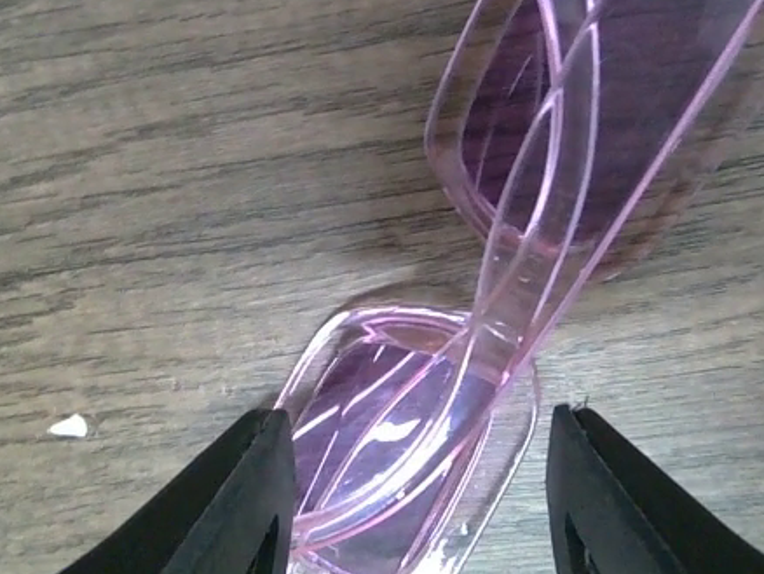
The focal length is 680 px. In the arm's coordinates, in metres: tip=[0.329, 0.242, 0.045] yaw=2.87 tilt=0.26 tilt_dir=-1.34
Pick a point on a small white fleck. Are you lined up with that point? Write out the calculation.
Small white fleck: pixel (72, 426)
Spot straight below the gripper: (440, 358)
Offset right in the image: about -0.076 m
Offset up in the image: about -0.019 m
Image right, in the arm's axes = (cos(yaw), sin(yaw)) = (cos(2.87), sin(2.87)) = (-0.963, 0.268)
Image up, in the arm's axes = (-sin(yaw), cos(yaw)) = (-0.268, -0.963)
Move = offset right * image right + offset up * image up = -0.076 * (-0.963, 0.268) + (-0.019) * (-0.268, -0.963) = (0.078, -0.002) m
New position = tip + move = (0.329, 0.242) + (0.078, -0.002) = (0.407, 0.240) m
Distance to move = sqrt(0.078^2 + (-0.002)^2) = 0.078 m
Lined up (within 0.02 m)? 0.078 >= 0.02, so no
